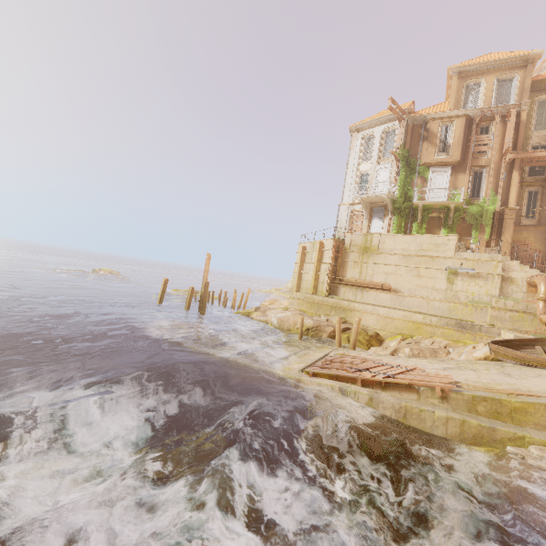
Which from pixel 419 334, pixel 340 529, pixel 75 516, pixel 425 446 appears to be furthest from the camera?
pixel 419 334

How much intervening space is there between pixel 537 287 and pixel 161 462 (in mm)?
21496

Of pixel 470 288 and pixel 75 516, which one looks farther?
pixel 470 288

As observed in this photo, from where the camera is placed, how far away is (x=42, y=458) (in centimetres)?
614

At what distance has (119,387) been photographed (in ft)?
35.5

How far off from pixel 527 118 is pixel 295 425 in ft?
103

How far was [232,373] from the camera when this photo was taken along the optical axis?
12.9 metres

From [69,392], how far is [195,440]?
5.08 metres

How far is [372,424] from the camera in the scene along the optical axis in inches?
396

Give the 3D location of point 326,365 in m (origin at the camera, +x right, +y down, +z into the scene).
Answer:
(2.33, 4.05, 12.85)

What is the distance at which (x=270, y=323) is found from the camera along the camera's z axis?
23.3 metres

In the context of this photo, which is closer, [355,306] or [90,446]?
[90,446]

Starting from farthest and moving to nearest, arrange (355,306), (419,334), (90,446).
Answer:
(355,306), (419,334), (90,446)

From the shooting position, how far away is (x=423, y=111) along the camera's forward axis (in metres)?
26.8

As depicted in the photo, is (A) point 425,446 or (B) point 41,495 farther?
(A) point 425,446

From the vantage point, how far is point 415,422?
372 inches

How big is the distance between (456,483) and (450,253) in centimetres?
1619

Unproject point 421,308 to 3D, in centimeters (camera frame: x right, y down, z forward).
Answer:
(1046, 252, 2073)

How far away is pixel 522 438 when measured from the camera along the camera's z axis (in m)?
8.31

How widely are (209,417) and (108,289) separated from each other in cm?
3516

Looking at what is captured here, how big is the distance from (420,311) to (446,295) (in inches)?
76.0

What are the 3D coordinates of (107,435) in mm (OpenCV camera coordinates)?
(-4164, 4099, 7393)

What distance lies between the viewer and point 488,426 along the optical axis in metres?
8.64
